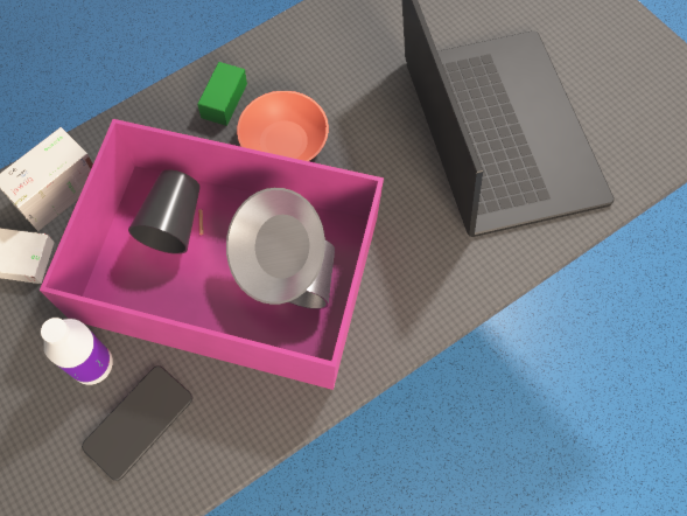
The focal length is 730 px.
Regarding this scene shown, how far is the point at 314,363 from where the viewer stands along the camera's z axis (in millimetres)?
867

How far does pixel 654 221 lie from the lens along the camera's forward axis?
2018mm

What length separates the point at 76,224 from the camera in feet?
3.05

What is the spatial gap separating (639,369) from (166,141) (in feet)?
4.50

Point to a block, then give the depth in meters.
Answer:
[222, 93], 1.096 meters

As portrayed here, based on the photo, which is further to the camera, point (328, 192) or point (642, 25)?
point (642, 25)

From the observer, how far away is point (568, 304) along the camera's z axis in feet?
6.29

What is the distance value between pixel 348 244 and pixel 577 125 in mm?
394

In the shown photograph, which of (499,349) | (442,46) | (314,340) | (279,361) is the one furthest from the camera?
(499,349)

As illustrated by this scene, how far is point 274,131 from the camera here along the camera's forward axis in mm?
1115

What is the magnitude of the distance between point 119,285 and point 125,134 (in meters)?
0.21

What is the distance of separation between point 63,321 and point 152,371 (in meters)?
0.17

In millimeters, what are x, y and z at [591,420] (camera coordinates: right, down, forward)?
(593, 390, 1804)

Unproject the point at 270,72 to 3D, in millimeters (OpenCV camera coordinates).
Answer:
(-118, -296, 1162)

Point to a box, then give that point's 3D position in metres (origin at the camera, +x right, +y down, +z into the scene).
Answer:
(13, 255), at (-0.467, -0.004, 0.996)

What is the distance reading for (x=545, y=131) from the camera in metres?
1.12

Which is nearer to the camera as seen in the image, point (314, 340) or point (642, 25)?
point (314, 340)

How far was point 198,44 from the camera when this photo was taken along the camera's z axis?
220.8cm

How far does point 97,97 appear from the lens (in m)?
2.12

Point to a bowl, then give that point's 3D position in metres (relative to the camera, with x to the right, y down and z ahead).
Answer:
(284, 125), at (-0.092, -0.204, 1.120)
